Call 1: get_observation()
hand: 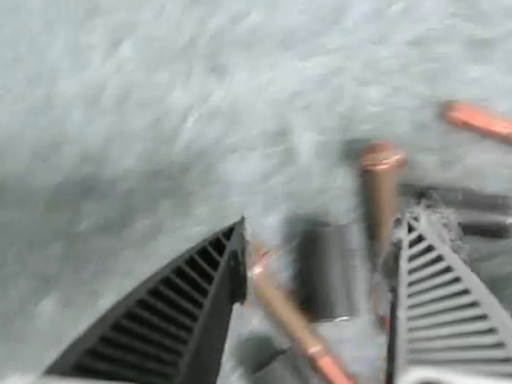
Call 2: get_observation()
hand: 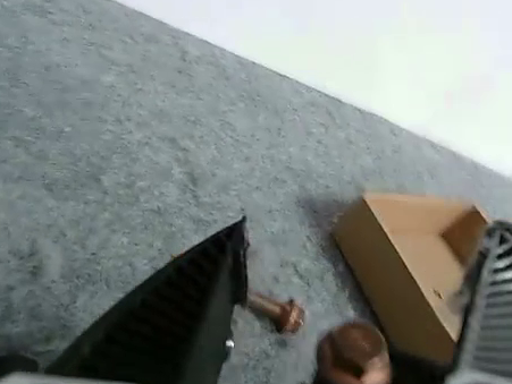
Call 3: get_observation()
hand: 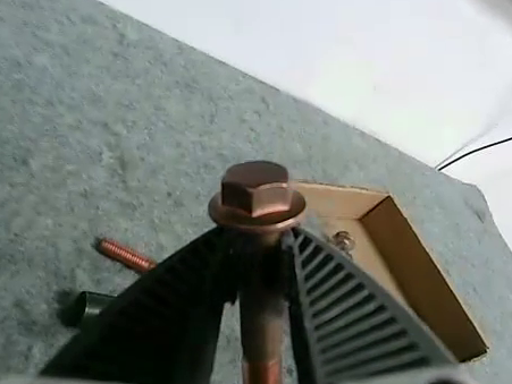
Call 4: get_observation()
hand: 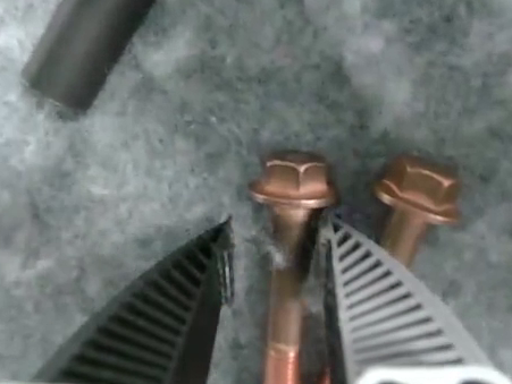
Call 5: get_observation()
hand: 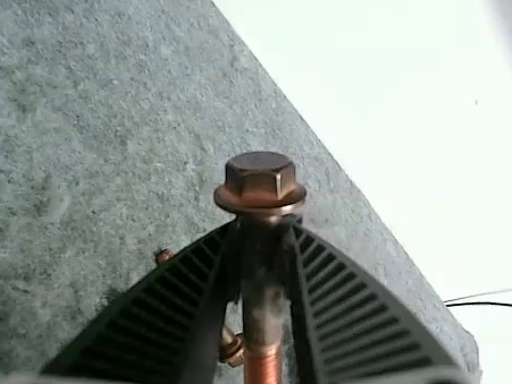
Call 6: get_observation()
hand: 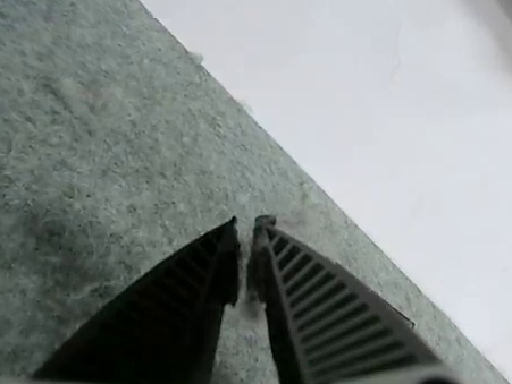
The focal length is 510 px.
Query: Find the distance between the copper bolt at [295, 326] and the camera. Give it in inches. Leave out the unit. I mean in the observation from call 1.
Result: 7.3
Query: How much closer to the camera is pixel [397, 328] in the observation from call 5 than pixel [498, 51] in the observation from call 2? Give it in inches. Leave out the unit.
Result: 17.6
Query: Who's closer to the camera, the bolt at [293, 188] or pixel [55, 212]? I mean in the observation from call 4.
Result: bolt at [293, 188]
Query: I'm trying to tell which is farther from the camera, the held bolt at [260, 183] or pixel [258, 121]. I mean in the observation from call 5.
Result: pixel [258, 121]
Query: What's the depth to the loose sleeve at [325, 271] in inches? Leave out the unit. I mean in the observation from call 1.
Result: 7.4
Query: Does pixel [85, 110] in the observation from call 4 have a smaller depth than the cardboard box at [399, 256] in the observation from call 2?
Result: yes
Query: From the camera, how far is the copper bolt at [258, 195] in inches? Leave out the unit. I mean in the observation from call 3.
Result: 4.1
